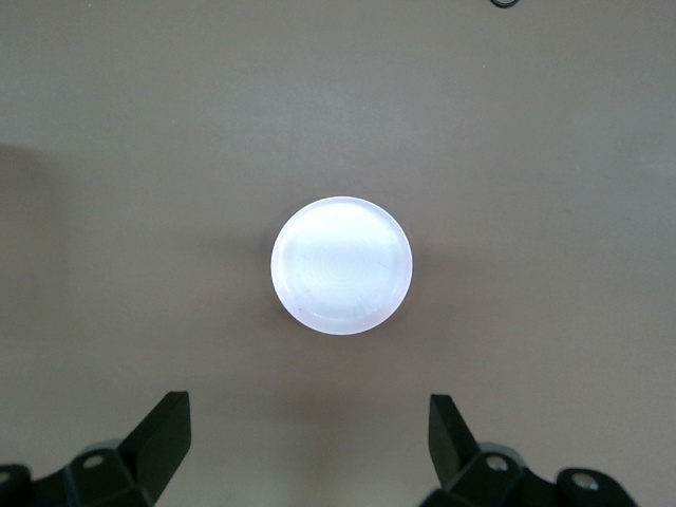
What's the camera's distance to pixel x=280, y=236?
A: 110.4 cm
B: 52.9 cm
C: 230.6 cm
B
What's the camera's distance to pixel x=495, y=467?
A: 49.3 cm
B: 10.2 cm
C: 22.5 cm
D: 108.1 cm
B
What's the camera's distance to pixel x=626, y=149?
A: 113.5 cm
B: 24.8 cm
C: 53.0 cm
C
